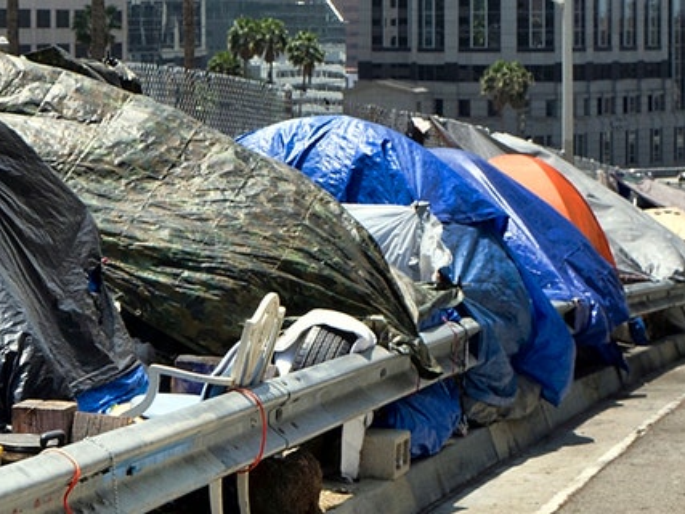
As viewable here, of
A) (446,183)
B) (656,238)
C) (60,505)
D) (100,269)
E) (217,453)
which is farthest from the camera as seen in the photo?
(656,238)

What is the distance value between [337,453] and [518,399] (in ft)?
7.63

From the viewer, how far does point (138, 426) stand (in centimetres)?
649

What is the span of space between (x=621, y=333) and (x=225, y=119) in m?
4.06

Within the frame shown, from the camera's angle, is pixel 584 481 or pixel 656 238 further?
pixel 656 238

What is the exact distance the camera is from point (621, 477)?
9.94 meters

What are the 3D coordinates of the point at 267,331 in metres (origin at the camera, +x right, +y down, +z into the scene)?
(-0.30, 0.30, 7.43)

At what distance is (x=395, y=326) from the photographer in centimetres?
939

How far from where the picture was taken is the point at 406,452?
359 inches

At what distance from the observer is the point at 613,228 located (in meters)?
17.2

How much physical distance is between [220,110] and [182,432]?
23.9ft

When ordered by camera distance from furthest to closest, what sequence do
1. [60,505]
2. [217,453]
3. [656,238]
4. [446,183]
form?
[656,238] > [446,183] > [217,453] > [60,505]

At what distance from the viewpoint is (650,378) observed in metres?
15.2

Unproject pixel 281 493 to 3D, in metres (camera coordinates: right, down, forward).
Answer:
(-0.25, 0.99, 7.73)

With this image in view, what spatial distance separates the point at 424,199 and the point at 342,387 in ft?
10.8

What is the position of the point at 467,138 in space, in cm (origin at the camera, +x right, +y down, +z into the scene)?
(128, -121, 1905)

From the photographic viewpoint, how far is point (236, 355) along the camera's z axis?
294 inches

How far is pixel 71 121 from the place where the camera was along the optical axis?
9.76 meters

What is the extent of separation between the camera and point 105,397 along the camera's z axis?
7695 millimetres

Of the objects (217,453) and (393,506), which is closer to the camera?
(217,453)

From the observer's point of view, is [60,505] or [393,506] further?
[393,506]

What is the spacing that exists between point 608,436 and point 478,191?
5.85 ft

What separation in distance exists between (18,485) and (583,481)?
4931mm
